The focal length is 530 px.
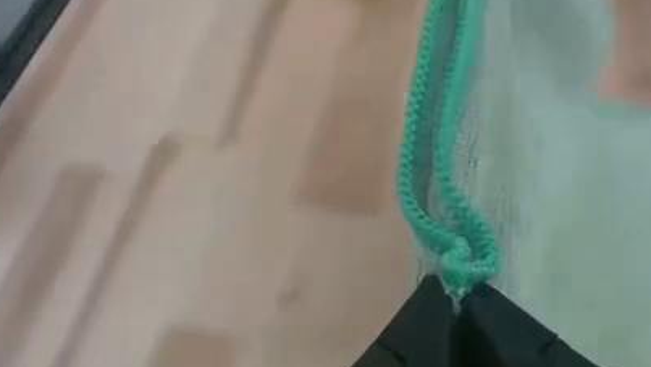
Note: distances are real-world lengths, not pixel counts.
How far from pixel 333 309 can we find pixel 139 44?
213mm

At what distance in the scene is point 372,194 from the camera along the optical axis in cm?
28.5

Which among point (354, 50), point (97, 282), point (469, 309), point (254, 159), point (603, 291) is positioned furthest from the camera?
point (354, 50)

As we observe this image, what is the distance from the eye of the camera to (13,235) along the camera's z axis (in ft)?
0.951

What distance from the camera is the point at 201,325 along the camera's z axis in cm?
25.8

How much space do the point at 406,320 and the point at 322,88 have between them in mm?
257

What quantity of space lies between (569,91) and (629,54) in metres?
0.057

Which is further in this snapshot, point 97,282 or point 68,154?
point 68,154

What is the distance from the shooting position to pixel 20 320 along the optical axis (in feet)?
0.875

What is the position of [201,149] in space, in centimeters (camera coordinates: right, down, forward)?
(-6.9, -1.9, 30.8)

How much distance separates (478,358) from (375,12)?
309mm

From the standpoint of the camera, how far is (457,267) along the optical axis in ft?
0.342

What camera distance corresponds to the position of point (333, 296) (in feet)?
0.850

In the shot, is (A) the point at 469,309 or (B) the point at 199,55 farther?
(B) the point at 199,55

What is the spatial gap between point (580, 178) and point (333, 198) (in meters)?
0.139

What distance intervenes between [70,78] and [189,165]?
0.335 ft

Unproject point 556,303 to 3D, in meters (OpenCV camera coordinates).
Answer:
(0.116, 0.060, 0.248)

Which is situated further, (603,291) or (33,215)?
(33,215)

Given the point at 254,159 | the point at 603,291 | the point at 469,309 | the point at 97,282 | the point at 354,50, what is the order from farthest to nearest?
the point at 354,50, the point at 254,159, the point at 97,282, the point at 603,291, the point at 469,309

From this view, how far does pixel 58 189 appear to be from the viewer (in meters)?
0.301

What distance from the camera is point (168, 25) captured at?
35.6 centimetres

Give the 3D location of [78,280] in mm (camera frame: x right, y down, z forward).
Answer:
(-121, 48, 274)

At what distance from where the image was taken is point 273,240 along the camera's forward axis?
27.7 centimetres
